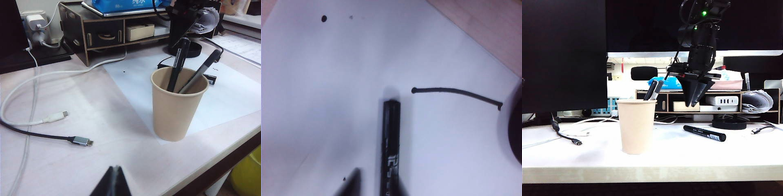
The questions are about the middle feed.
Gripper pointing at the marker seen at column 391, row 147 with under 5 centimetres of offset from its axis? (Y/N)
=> Y
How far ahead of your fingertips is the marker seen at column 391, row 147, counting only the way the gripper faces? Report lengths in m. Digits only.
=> 0.050
